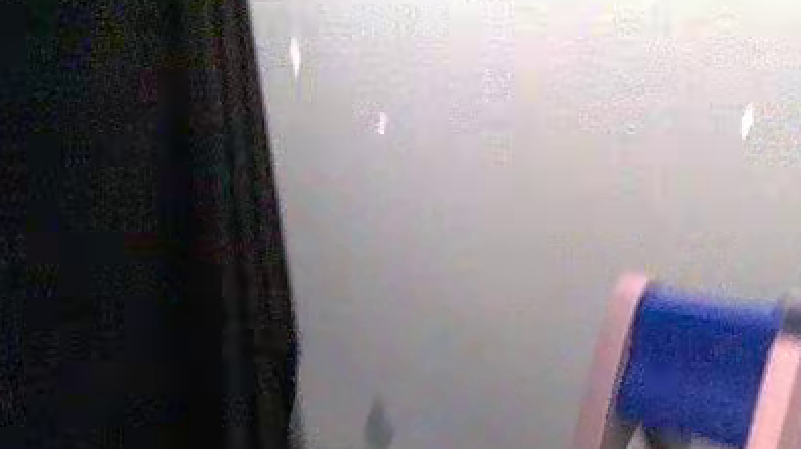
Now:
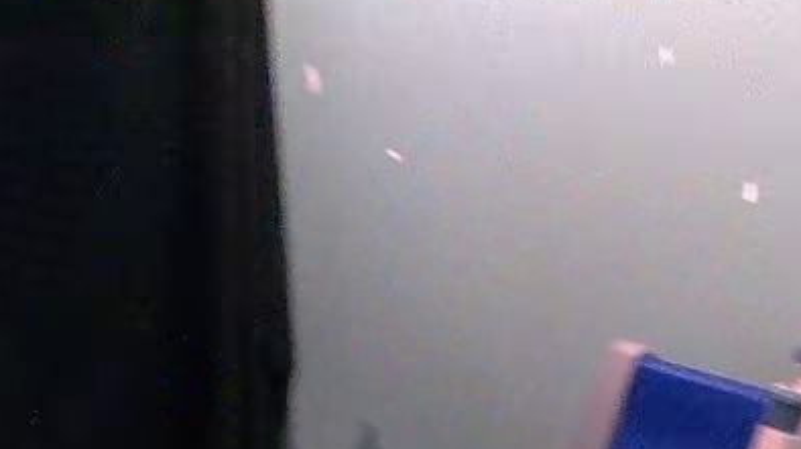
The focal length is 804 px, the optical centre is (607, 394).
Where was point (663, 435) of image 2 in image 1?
[672, 364]
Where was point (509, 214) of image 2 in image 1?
[505, 170]
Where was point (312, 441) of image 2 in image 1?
[321, 424]
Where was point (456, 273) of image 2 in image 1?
[455, 236]
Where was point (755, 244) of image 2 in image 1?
[757, 174]
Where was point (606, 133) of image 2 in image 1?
[599, 75]
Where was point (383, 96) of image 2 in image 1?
[372, 63]
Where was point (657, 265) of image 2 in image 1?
[658, 206]
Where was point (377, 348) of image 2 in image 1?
[379, 321]
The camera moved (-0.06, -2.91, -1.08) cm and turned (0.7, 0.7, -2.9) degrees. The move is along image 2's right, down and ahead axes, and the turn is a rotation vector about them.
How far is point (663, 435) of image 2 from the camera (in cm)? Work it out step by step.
In image 1: (672, 364)
Lens distortion: small
With the camera's turn undone = (672, 364) rotated by (-0.7, -0.7, 2.9) degrees = (663, 377)
Parallax in y = 377 - 435 = -58 px
Pixels from centre = 377 - 394 = -17 px
Depth = (focal length * move down - pixels from centre * move ahead) / parallax = (804 * (-2.91) - (-17) * (-1.08)) / (-58) = (-2339.64 - 18.36) / (-58) = -2358 / (-58) = 40.7 cm
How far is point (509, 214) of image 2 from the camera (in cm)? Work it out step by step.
In image 1: (505, 170)
Lens distortion: small
With the camera's turn undone = (505, 170) rotated by (-0.7, -0.7, 2.9) degrees = (507, 175)
Parallax in y = 175 - 214 = -39 px
Pixels from centre = 175 - 394 = -219 px
Depth = (focal length * move down - pixels from centre * move ahead) / parallax = (804 * (-2.91) - (-219) * (-1.08)) / (-39) = (-2339.64 - 236.52) / (-39) = -2576.16 / (-39) = 66.1 cm
